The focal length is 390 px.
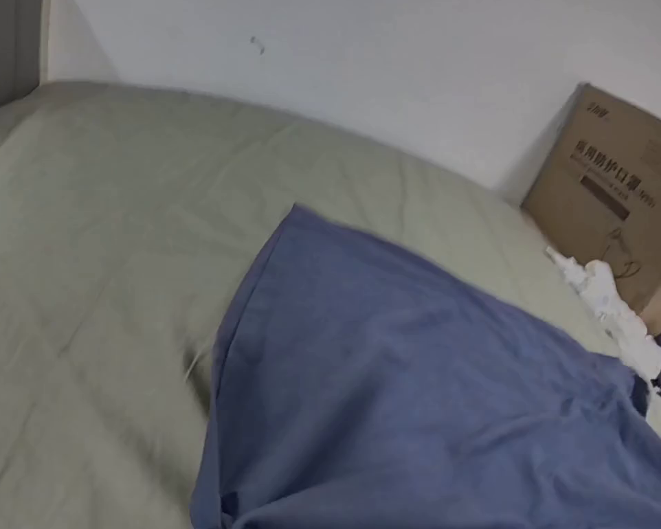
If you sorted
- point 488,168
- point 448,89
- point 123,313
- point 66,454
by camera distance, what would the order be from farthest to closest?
1. point 488,168
2. point 448,89
3. point 123,313
4. point 66,454

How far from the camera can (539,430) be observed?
31.9 centimetres

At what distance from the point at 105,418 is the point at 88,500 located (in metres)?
0.053

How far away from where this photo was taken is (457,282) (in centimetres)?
48.5

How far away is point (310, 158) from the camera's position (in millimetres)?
720

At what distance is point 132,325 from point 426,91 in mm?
1069

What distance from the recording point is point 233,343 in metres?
0.275

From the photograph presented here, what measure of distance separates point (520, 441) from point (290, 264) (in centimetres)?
26.9

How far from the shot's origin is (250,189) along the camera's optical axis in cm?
51.6

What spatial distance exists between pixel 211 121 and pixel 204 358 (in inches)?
25.16

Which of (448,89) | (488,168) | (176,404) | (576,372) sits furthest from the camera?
(488,168)

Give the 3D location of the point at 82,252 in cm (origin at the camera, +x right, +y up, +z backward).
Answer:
(-21.5, 2.1, -30.0)

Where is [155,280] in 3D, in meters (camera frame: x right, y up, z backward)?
(-0.143, -0.009, -0.302)

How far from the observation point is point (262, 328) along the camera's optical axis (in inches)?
11.76

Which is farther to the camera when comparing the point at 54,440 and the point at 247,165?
the point at 247,165

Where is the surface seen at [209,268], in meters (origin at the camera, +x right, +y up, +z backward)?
(-0.108, -0.001, -0.342)

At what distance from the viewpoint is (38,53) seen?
2.572ft

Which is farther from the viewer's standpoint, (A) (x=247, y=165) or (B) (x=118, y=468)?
(A) (x=247, y=165)

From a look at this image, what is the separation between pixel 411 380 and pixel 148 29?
3.536ft

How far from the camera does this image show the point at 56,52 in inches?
33.56

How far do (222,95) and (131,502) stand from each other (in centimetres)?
107.1

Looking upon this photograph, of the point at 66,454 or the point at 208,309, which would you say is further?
the point at 208,309

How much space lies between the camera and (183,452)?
0.626 ft
